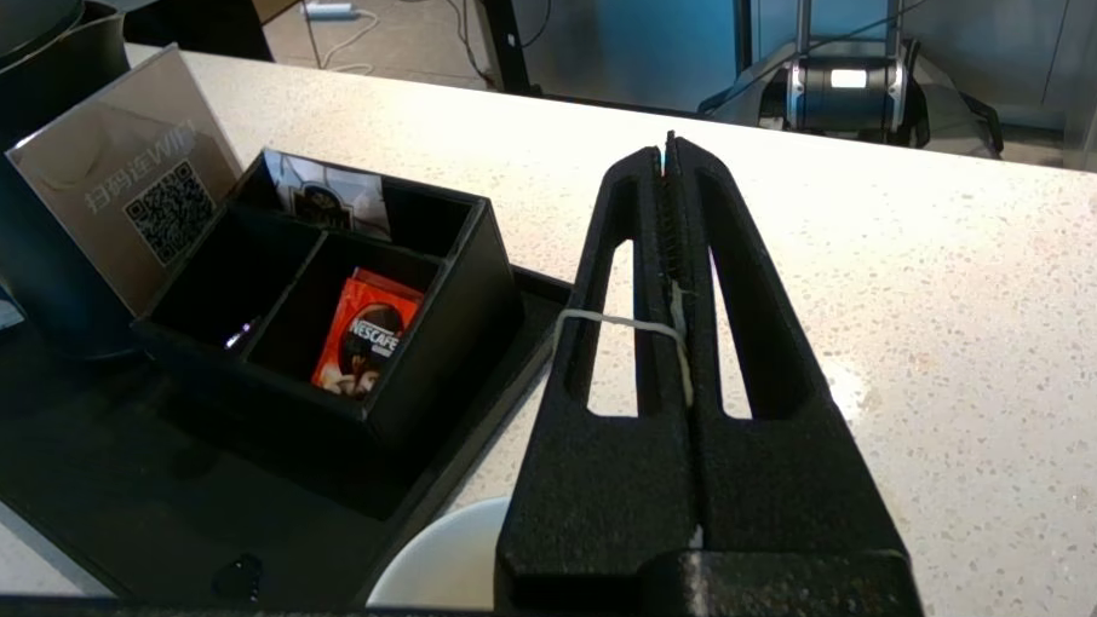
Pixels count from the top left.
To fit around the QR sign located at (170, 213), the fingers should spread 4.3 cm.
